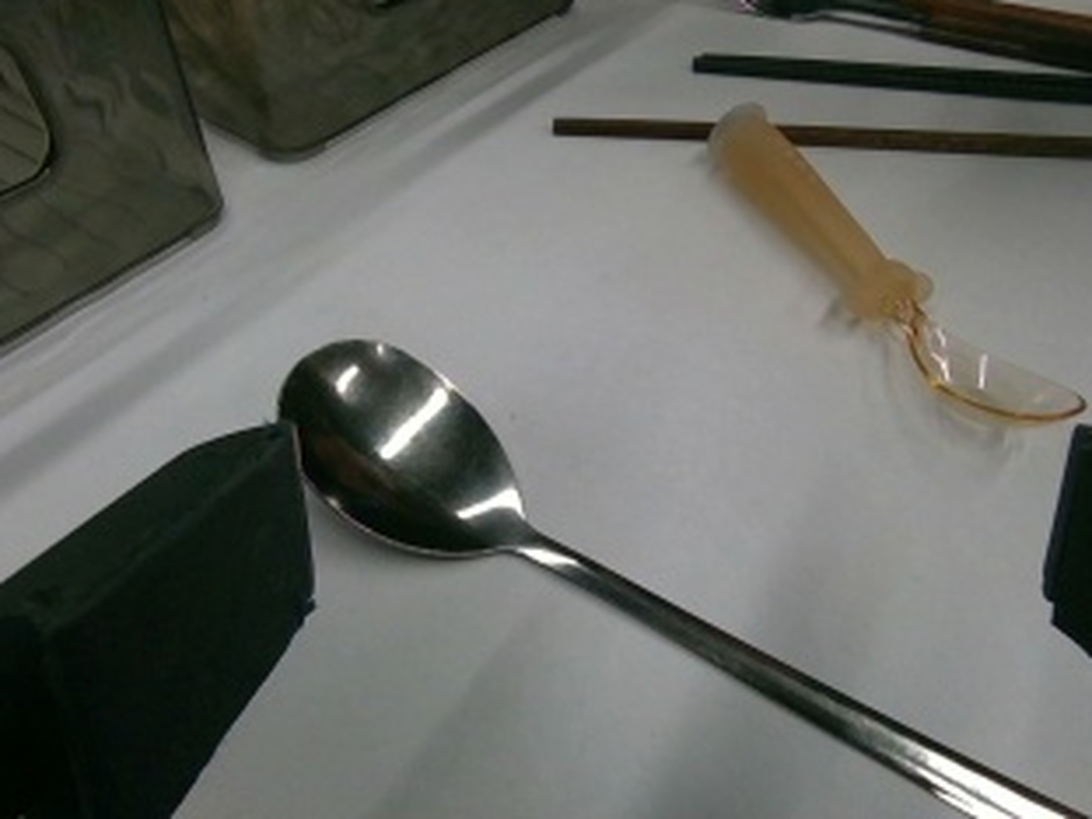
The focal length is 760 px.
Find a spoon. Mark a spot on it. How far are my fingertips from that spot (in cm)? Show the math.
Where the fingertips would meet: pixel (673, 449), depth ~ 11.4 cm
Spoon: pixel (992, 386), depth ~ 19.1 cm
Ahead = object depth - fingertip depth = 19.1 - 11.4 = 7.7 cm
Right of the fingertips ~ 8.7 cm
Down from the fingertips ~ -1.1 cm
Total distance = sqrt(ahead**2 + right**2 + down**2) = sqrt(7.7**2 + 8.7**2 + (-1.1)**2) = 11.7 cm
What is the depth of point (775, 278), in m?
0.208
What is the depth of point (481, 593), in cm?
14.1
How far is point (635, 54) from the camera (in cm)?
28.1
